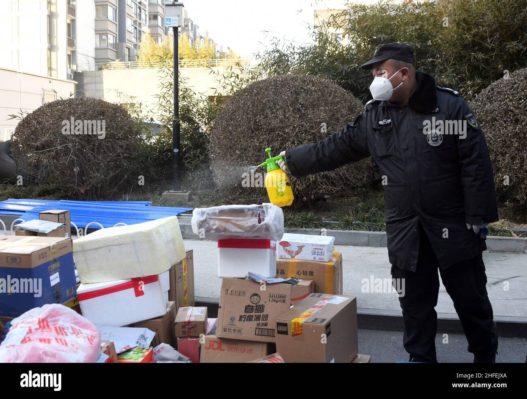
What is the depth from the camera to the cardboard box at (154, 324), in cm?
320.1
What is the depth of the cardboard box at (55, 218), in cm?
457.4
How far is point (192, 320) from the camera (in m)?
3.18
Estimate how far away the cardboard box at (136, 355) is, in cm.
271.5
